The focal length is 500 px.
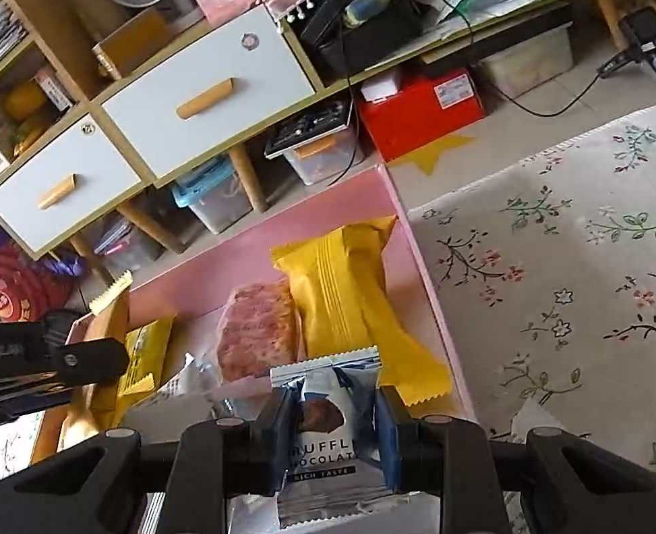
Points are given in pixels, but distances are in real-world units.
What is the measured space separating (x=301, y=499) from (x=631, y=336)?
0.515 ft

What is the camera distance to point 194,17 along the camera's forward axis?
2.810ft

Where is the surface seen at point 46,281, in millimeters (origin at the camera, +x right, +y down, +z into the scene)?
(-775, 36, 1228)

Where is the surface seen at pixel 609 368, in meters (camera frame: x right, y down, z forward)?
(0.117, 0.042, 0.183)

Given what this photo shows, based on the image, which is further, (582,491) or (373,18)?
(373,18)

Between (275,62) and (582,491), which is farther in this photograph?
(275,62)

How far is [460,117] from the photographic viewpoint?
0.93m

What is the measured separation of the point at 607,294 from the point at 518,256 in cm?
5.4

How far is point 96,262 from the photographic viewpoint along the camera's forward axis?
1.13 m

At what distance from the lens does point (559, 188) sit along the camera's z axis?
268 mm

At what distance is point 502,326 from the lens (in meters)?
0.23

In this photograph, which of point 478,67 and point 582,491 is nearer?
point 582,491

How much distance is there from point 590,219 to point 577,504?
0.709 feet

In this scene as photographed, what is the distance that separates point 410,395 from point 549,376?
60mm

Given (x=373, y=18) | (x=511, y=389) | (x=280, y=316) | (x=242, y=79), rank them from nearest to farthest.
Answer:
1. (x=511, y=389)
2. (x=280, y=316)
3. (x=373, y=18)
4. (x=242, y=79)

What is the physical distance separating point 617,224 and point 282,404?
203 mm

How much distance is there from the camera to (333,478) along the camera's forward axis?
0.12m

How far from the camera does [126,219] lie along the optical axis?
1.08m

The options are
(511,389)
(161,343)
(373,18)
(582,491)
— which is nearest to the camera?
(582,491)

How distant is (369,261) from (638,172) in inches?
6.57

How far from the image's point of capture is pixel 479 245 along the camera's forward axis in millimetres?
268

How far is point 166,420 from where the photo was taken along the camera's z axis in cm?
20.8

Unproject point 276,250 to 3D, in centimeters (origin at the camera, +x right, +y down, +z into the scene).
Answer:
(-2.9, -1.0, 28.4)
